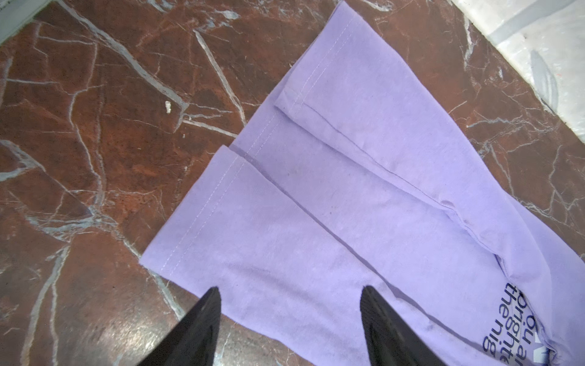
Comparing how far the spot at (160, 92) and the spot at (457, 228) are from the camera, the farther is the spot at (457, 228).
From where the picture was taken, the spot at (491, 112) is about 24.0 centimeters away.
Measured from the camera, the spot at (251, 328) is 15.4 centimeters away.
